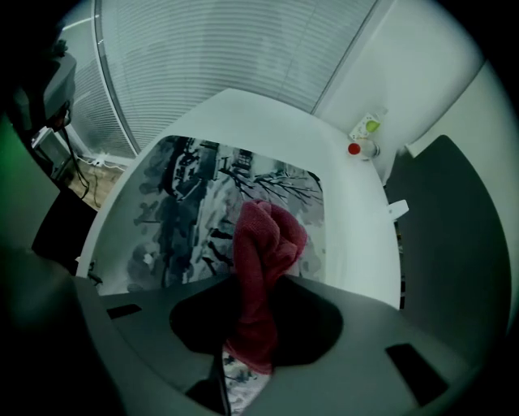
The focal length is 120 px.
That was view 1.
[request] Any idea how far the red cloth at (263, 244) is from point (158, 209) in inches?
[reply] Taking depth into account, the red cloth at (263, 244) and point (158, 209) are 5.2 inches apart.
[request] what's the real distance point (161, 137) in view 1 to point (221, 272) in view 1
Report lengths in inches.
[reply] The vector from point (161, 137) in view 1 to point (221, 272) in view 1 has a length of 9.7 inches.
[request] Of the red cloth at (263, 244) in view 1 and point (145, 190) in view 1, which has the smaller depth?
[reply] The red cloth at (263, 244) in view 1 and point (145, 190) in view 1 differ in depth, and the closer of them is the red cloth at (263, 244) in view 1.
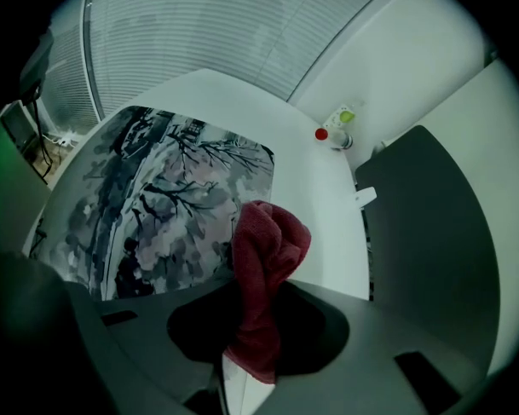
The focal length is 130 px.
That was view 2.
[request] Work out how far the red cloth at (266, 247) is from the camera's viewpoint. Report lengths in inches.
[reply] The distance between the lens and the red cloth at (266, 247) is 3.4 inches.
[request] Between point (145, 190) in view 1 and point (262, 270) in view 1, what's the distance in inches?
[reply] The distance separating point (145, 190) in view 1 and point (262, 270) in view 1 is roughly 6.8 inches.
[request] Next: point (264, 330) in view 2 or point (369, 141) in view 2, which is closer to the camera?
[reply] The nearer to the camera, of point (264, 330) in view 2 and point (369, 141) in view 2, is point (264, 330) in view 2.
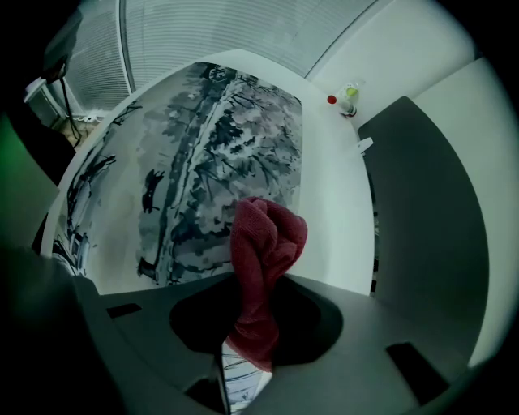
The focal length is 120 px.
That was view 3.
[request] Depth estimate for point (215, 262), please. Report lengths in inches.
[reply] In camera coordinates, point (215, 262) has a depth of 4.3 inches.
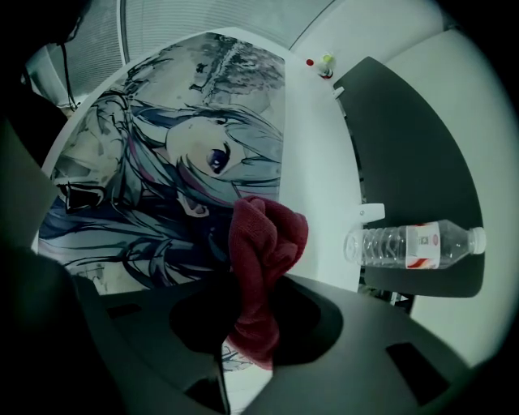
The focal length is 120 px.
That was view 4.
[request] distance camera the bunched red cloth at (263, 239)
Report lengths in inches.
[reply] Measured from the camera, the bunched red cloth at (263, 239) is 3.4 inches away.
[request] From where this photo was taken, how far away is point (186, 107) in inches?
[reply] Point (186, 107) appears at a camera distance of 4.4 inches.
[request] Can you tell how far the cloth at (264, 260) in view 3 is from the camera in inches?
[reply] From where the picture was taken, the cloth at (264, 260) in view 3 is about 3.4 inches away.
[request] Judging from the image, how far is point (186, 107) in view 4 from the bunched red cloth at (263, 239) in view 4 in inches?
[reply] The bunched red cloth at (263, 239) in view 4 lies at a distance from point (186, 107) in view 4 of about 7.0 inches.
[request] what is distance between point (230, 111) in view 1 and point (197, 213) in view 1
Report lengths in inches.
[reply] The Euclidean distance from point (230, 111) in view 1 to point (197, 213) in view 1 measures 10.5 inches.
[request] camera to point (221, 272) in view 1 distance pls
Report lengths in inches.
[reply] Point (221, 272) in view 1 sits 4.5 inches from the camera.
